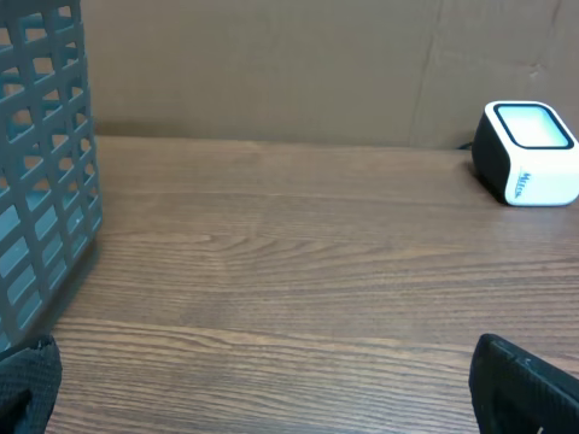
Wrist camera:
is the gripper right of the basket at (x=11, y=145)
Write 1 for yes and 0 for no. 1
Would the basket remain out ahead of the end effector after it moves 19 cm forward? Write 1 for yes and 0 for no. 0
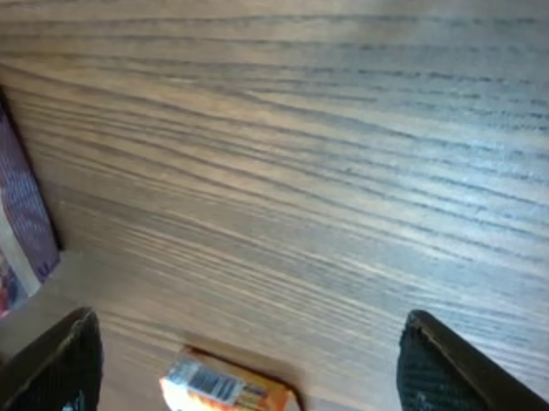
is the gripper right of the barcode
Write 1 for yes and 0 for no. 1
Would the barcode remain out ahead of the end effector after it moves 30 cm forward? Write 1 for yes and 0 for no. 0
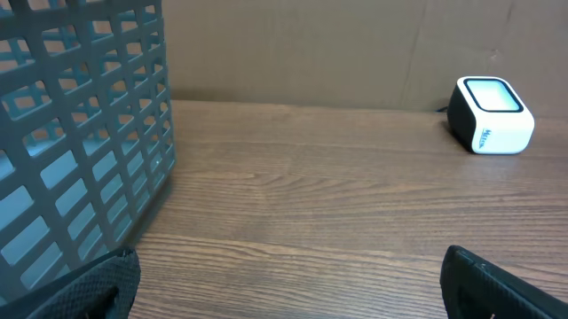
is the gripper right of the basket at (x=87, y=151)
Write 1 for yes and 0 for no. 1
Would the basket remain out ahead of the end effector after it moves 7 cm forward? Write 1 for yes and 0 for no. 1
